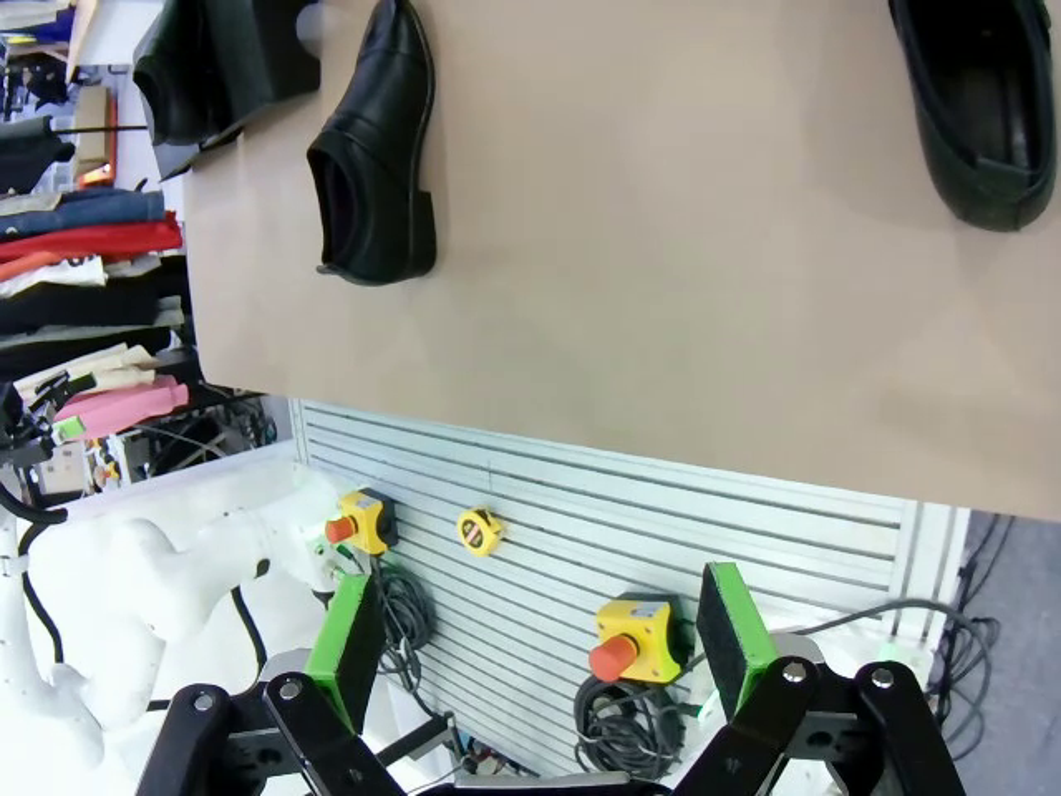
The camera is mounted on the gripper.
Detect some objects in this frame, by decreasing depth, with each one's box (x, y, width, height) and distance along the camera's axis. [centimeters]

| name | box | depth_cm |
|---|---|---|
| pink garment | [56, 376, 133, 63] | 149.3 |
| black garment | [0, 280, 159, 55] | 146.8 |
| red garment | [0, 212, 182, 50] | 144.6 |
| blue denim garment | [0, 187, 166, 53] | 137.0 |
| yellow tape measure | [458, 507, 44, 50] | 75.2 |
| black leather shoe | [133, 0, 99, 146] | 54.4 |
| black leather shoe | [308, 0, 128, 285] | 45.7 |

